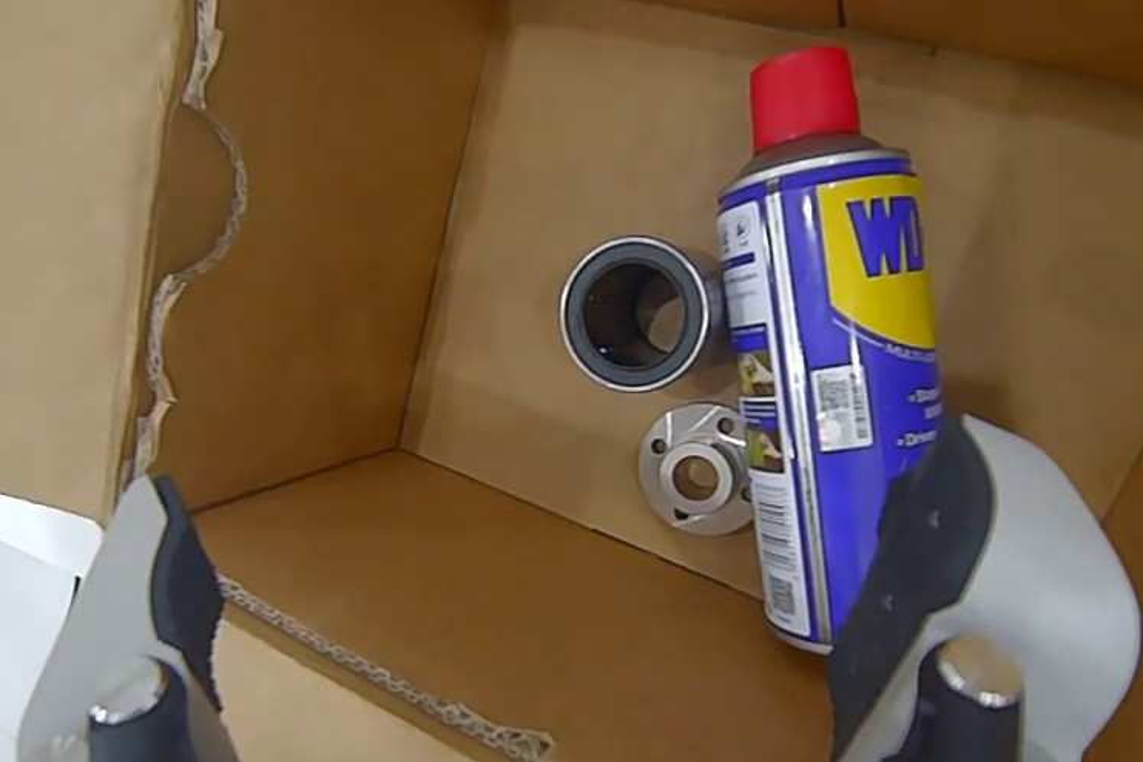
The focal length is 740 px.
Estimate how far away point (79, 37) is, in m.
0.206
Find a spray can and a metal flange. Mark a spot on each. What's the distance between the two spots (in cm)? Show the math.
Spray can: at (835, 333), depth ≈ 22.5 cm
Metal flange: at (699, 469), depth ≈ 30.9 cm
Offset across the image ≈ 5.3 cm
Depth offset = 30.9 - 22.5 = 8.4 cm
Distance = √(offset across the image² + depth offset²) = √(5.3² + 8.4²) = 9.9 cm
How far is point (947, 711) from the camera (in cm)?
6.9
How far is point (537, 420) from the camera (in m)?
0.342
